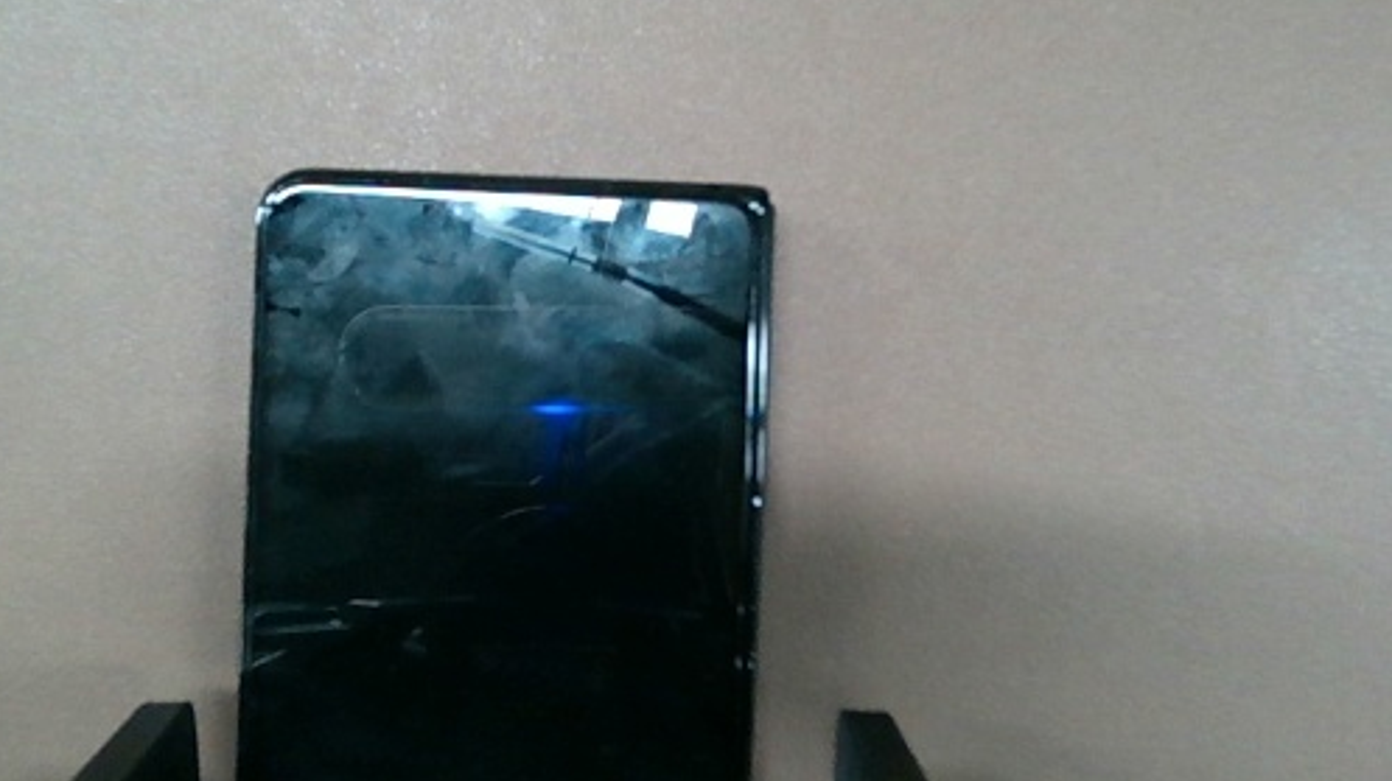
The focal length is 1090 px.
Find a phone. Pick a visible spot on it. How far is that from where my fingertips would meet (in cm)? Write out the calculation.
Where the fingertips would meet: at (526, 737), depth ≈ 16.4 cm
Phone: at (502, 592), depth ≈ 15.1 cm
Forward = object depth − fingertip depth = 15.1 − 16.4 = -1.3 cm
Right of the fingertips ≈ -0.2 cm
Down from the fingertips ≈ -2.5 cm
Straight-line distance = √(forward² + right² + down²) = √((-1.3)² + (-0.2)² + (-2.5)²) = 2.8 cm
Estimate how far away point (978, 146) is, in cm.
16.2
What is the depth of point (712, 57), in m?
0.161
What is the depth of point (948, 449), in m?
0.162
